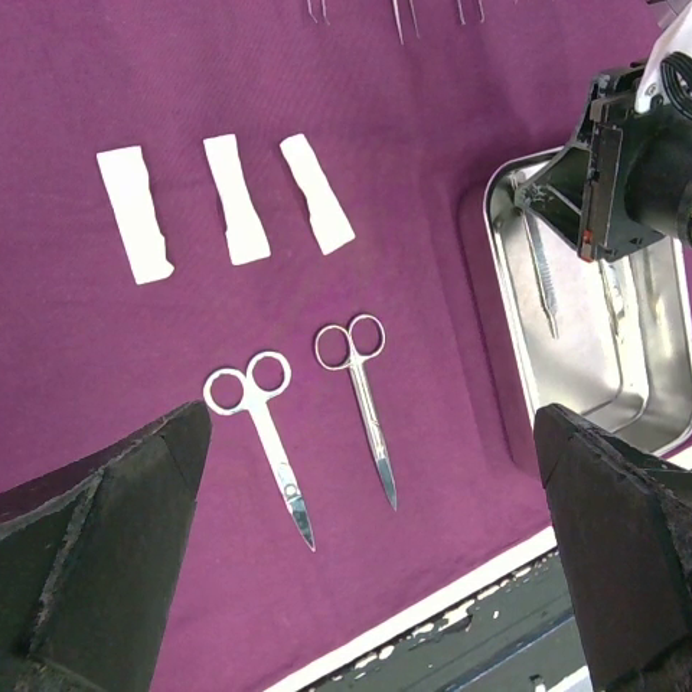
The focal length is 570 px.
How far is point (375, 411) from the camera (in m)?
0.38
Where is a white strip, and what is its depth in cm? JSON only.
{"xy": [123, 169], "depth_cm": 29.8}
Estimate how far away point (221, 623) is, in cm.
35.3
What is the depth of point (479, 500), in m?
0.42
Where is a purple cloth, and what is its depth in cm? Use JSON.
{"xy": [39, 356], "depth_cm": 29.5}
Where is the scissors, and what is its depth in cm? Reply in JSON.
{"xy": [257, 397], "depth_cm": 34.3}
